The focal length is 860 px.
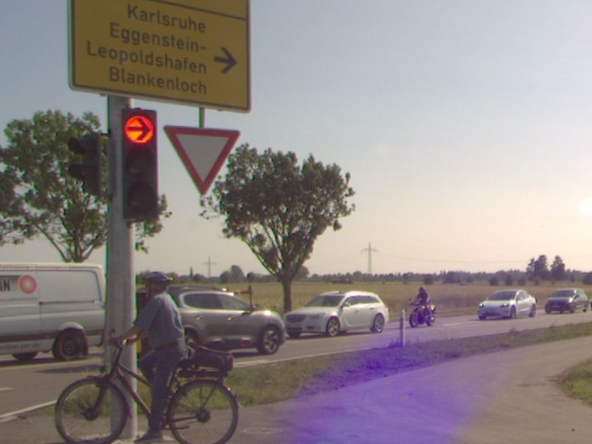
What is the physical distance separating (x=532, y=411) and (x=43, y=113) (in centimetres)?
3381

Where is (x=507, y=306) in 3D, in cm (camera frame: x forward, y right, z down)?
(4172, 1050, 402)

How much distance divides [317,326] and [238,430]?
2019 centimetres

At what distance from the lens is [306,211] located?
5111 centimetres

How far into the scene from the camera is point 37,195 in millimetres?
43014

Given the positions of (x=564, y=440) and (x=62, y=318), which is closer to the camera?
(x=564, y=440)

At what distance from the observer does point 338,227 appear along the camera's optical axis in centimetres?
4980

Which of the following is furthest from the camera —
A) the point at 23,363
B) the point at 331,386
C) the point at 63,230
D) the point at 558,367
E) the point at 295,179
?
the point at 295,179

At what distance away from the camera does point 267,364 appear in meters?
18.7

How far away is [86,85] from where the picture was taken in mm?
9582

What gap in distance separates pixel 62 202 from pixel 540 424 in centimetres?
3121

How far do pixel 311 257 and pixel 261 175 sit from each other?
625cm

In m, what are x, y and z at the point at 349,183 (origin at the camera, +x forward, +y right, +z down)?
(52.65, 3.32, -2.22)

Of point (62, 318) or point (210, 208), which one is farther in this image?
point (210, 208)

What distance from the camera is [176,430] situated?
29.9ft

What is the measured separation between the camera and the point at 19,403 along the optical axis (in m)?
13.0

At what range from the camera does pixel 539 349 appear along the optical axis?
23653 millimetres

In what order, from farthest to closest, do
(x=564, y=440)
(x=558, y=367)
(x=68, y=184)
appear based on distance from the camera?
(x=68, y=184)
(x=558, y=367)
(x=564, y=440)

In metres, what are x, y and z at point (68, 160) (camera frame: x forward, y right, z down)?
(39.15, -9.20, -2.39)

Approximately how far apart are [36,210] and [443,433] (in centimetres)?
3194

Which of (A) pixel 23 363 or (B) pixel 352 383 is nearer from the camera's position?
(B) pixel 352 383

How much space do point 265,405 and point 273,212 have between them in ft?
127

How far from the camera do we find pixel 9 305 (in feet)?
68.8
